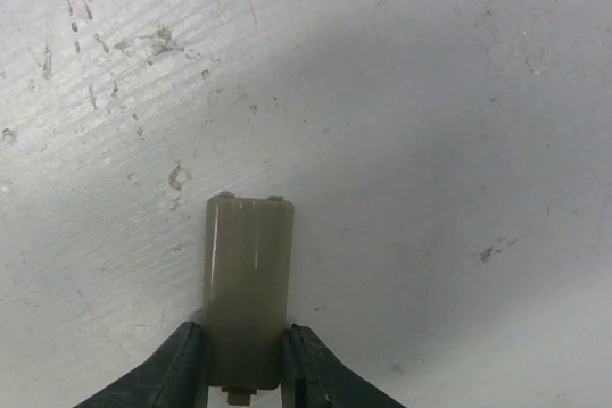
Length of the brownish-gold battery? Use millimetres. Leave out the unit. Answer: 61
Measure the width of the brownish-gold battery from the image. Use millimetres. Leave out the unit. Answer: 23
From the camera, how far is the brownish-gold battery? Use millimetres. Leave out the unit. Answer: 133
